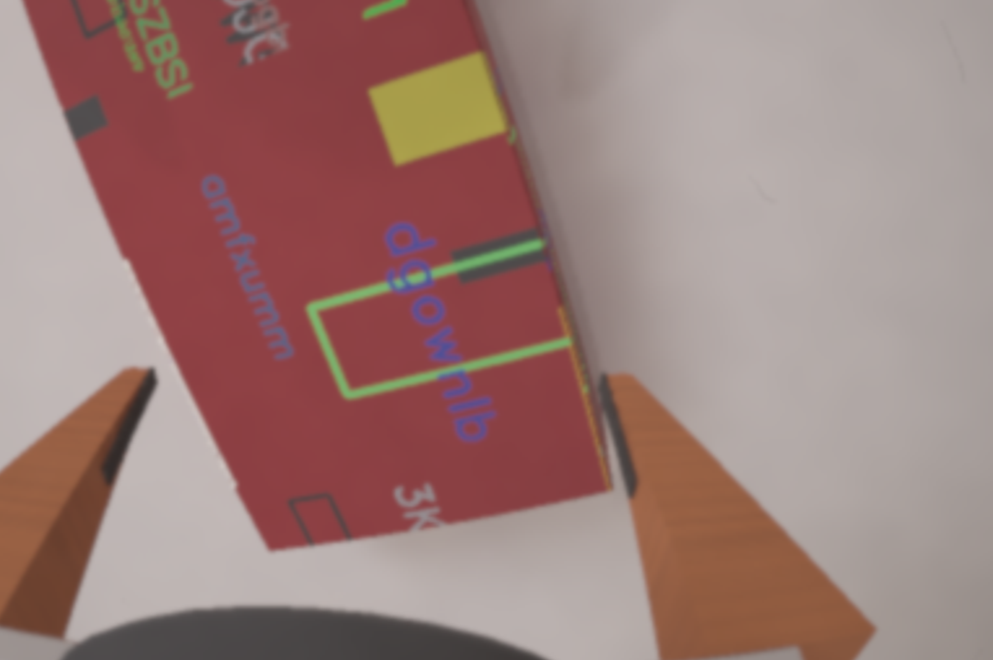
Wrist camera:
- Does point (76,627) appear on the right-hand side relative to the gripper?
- No
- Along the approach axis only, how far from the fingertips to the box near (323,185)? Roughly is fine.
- Approximately 46 mm
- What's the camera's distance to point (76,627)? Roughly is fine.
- Approximately 298 mm
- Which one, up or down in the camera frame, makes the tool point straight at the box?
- Up
